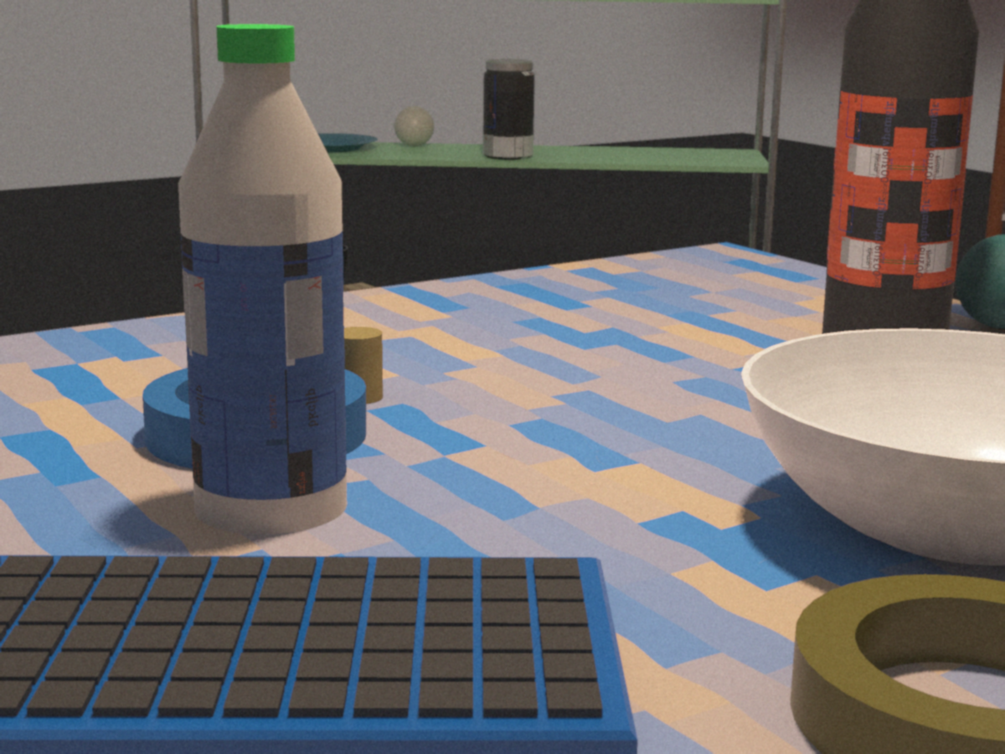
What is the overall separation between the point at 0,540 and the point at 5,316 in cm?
301.8

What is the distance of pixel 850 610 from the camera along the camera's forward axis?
1.597 ft

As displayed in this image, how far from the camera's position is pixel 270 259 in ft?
1.882

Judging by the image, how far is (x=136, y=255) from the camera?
4132mm

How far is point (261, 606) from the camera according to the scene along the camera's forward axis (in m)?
0.501

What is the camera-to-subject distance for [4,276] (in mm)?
3858

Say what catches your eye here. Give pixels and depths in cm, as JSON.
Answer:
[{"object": "bottle", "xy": [263, 300], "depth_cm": 57.8}]

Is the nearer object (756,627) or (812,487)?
(756,627)

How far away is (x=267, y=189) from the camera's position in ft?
1.860

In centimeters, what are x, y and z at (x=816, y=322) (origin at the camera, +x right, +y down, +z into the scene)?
(20.2, -3.5, 95.7)

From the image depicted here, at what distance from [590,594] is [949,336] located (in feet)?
0.873

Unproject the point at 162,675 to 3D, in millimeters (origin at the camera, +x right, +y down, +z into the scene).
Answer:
(-104, 91, 456)

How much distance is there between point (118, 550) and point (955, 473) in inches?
12.58

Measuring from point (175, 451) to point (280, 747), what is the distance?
277 mm

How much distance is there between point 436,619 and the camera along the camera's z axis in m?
0.492

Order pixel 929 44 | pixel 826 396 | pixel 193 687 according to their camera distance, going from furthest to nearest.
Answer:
pixel 929 44 > pixel 826 396 > pixel 193 687

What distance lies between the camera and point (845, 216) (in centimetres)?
88.1

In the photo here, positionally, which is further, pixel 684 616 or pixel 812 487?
pixel 812 487
